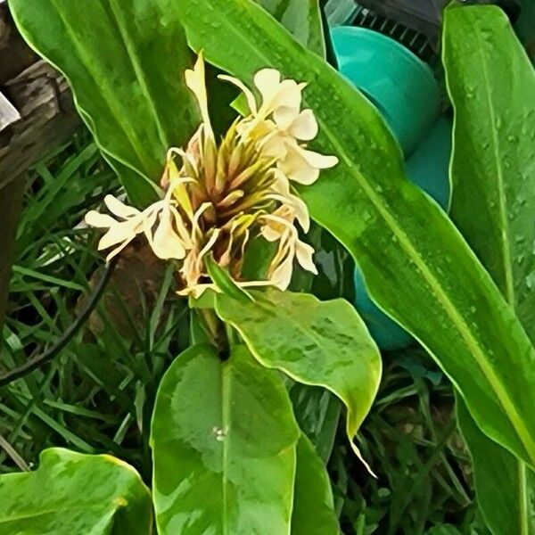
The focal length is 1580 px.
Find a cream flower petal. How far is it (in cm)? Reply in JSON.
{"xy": [200, 90], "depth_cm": 106.6}
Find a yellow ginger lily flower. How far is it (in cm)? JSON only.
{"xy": [230, 190], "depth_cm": 108.6}
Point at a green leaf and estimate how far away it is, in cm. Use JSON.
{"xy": [310, 344], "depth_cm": 107.9}
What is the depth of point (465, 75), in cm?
124.5
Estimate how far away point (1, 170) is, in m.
1.259
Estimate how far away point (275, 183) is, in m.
1.079
